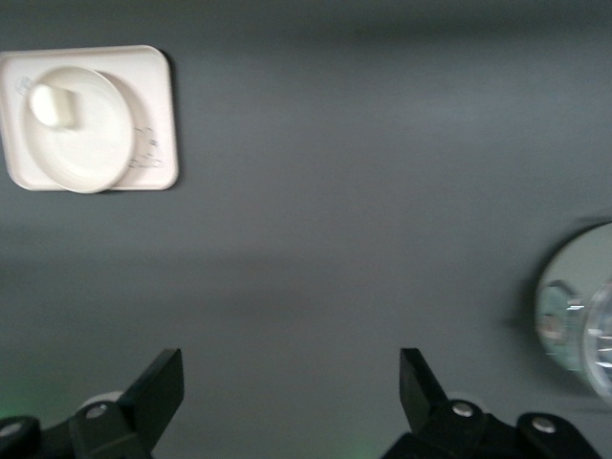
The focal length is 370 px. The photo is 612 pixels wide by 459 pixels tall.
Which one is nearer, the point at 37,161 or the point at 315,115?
the point at 315,115

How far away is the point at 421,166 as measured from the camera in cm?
55.2

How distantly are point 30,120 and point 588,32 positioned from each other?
84.8 centimetres

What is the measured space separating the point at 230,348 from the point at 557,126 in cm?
62.1

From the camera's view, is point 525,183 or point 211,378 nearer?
point 525,183

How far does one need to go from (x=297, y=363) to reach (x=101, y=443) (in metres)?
0.583

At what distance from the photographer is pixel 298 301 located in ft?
2.039

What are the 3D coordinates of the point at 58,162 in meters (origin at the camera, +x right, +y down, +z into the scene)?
(-0.422, -0.116, 0.619)

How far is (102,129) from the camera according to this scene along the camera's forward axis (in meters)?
0.602

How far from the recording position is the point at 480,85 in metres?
0.519

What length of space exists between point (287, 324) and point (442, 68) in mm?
465

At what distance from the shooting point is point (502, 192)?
1.787 ft

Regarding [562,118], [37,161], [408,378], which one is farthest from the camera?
[37,161]

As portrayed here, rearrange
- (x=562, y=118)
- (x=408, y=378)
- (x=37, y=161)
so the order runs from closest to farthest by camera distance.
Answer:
(x=408, y=378) → (x=562, y=118) → (x=37, y=161)

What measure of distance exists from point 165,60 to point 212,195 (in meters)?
0.215

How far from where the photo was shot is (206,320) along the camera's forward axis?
65.1 centimetres

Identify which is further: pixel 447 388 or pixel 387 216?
pixel 447 388

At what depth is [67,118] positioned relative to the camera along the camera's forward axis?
0.587m

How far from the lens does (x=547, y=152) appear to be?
1.724ft

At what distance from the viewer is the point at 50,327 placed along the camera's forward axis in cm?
69.5

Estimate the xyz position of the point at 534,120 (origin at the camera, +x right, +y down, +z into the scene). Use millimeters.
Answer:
(319, -156, 519)

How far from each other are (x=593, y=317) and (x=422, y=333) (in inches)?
9.27

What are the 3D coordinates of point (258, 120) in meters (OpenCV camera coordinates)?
(-0.077, -0.170, 0.568)
